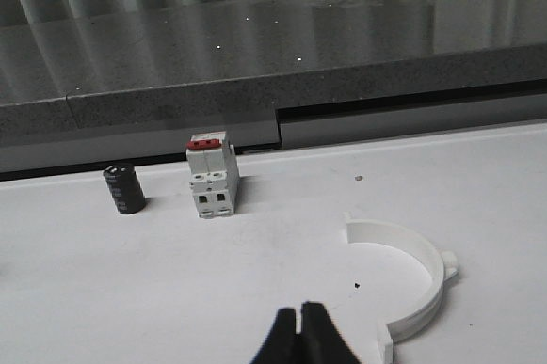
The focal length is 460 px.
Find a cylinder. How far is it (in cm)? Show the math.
Pixel: (120, 176)
Endpoints: (115, 163), (134, 211)
Size in the image = √((134 − 115)² + (211 − 163)²) = 52 px
True size ≈ 5.3 cm
Distance from the camera = focal length × true size ÷ size in the image = 460 × 5.3 ÷ 52 = 46.9 cm
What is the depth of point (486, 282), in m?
0.347
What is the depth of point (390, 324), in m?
0.297
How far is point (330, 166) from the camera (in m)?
0.527
